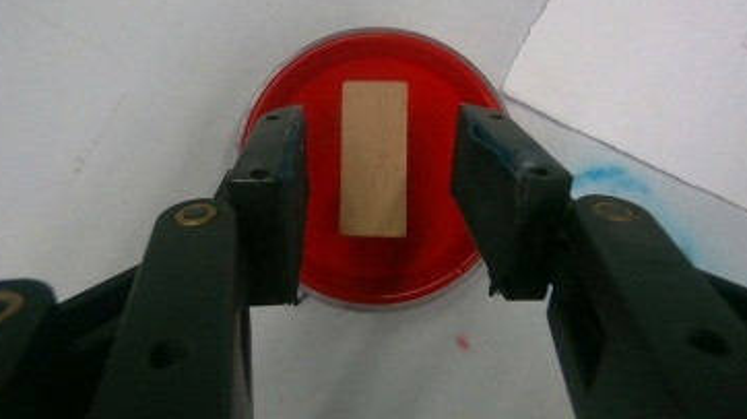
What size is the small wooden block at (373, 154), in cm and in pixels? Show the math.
Real size ≈ 3.3 cm
Edges: (372, 236), (375, 81)
Apparent size = √((375 - 372)² + (236 - 81)²) = 155 px
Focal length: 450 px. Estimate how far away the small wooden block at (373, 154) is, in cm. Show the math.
Depth = focal length · real size / apparent size = 450 · 3.3 / 155 = 9.6 cm
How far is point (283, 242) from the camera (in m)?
0.07
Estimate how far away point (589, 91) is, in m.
0.14
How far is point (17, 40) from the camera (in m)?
0.15
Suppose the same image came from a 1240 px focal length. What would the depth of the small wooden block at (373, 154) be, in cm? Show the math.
Depth = focal length · real size / apparent size = 1240 · 3.3 / 155 = 26.4 cm
